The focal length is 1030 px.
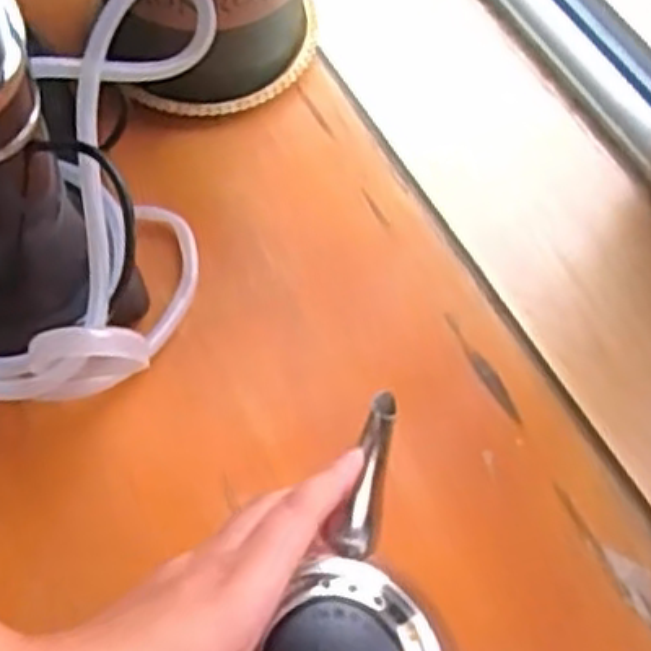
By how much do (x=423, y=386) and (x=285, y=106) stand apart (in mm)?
202

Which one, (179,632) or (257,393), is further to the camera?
(257,393)

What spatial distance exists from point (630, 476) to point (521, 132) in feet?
0.74

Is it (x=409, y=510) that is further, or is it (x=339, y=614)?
(x=409, y=510)

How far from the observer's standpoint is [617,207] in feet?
2.15

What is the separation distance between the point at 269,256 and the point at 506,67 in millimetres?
218

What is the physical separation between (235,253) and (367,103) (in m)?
0.16

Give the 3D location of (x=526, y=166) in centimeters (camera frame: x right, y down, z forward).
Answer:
(12.6, -10.3, 67.0)

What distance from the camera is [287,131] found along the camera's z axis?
2.119 ft

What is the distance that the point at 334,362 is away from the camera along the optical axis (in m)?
0.57

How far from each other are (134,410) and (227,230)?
0.405 ft

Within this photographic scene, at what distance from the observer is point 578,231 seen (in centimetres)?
64.6

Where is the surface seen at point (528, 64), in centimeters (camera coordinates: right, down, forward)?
(13.4, -17.5, 69.1)

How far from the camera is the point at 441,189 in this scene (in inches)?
26.76

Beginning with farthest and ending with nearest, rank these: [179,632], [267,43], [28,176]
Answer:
1. [267,43]
2. [28,176]
3. [179,632]

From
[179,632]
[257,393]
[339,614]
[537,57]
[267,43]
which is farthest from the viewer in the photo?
[537,57]

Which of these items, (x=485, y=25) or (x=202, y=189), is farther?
(x=485, y=25)

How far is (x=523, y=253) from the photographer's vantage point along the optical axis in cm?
64.3

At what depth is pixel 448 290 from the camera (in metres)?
0.62

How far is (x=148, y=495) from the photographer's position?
550mm

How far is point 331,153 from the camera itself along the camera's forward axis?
64.2cm

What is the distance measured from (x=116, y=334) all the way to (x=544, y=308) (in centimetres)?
26.1

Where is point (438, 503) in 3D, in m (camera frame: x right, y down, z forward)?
(0.056, 0.089, 0.559)
